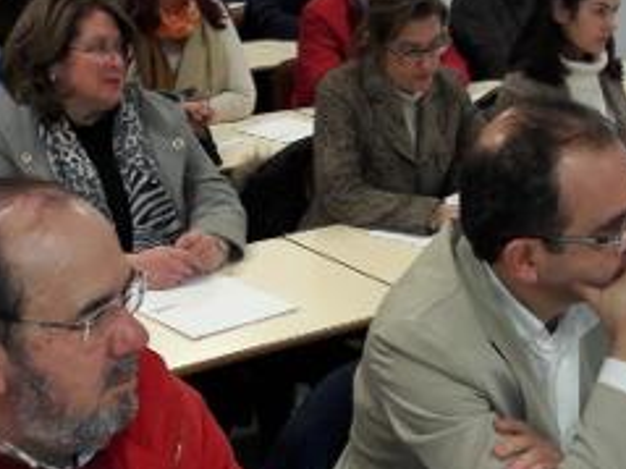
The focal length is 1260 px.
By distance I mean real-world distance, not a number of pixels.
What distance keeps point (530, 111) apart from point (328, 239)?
1.57 meters

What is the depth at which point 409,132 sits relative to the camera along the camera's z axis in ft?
11.2

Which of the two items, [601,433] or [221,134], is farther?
[221,134]

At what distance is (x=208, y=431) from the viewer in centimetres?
153

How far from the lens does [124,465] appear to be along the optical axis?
56.0 inches

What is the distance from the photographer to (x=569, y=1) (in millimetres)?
3949

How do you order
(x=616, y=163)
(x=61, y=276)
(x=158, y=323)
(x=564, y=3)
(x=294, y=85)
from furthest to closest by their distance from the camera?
(x=294, y=85) → (x=564, y=3) → (x=158, y=323) → (x=616, y=163) → (x=61, y=276)

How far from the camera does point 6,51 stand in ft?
9.86

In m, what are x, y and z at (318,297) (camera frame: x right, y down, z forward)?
(0.01, 0.14, 2.76)

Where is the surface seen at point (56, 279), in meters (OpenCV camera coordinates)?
(-0.26, 0.05, 1.32)

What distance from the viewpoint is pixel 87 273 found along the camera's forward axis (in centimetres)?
133

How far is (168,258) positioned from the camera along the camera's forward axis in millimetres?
2802

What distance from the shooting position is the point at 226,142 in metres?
4.19

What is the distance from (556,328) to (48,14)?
168 cm

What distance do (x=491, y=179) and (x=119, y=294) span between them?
52 cm

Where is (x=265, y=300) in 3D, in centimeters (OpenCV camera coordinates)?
(-10, 14, 271)

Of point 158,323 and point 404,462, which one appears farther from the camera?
point 158,323

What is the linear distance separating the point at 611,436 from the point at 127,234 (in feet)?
5.92

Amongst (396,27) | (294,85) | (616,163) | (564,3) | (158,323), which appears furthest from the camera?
(294,85)

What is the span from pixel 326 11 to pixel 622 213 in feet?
11.7

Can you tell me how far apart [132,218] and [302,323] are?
2.27 feet

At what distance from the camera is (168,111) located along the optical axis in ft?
10.4

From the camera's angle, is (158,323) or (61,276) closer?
(61,276)
